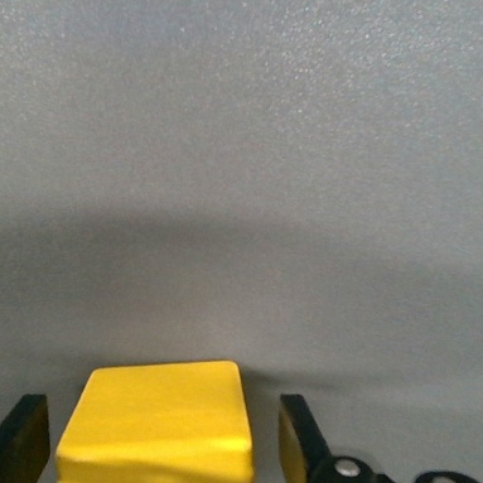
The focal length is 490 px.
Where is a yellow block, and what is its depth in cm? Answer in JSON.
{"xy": [154, 452], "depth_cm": 11.9}
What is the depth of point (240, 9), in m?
0.147
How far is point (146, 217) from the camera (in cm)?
15.9
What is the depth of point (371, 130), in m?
0.154
